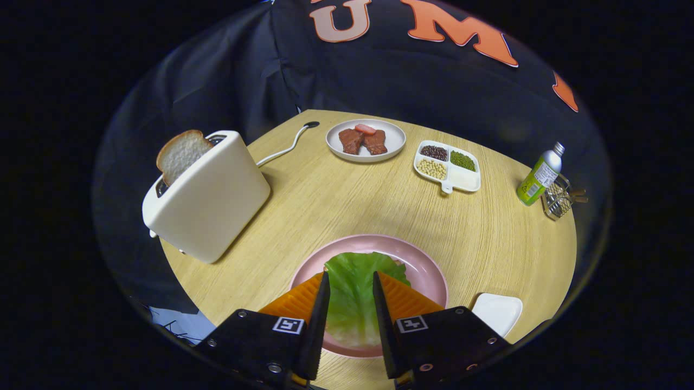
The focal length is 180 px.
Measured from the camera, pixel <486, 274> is 20.2 cm away.
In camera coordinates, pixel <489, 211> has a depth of 27.5 cm.
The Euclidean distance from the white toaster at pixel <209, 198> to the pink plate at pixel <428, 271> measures 33.2 cm.
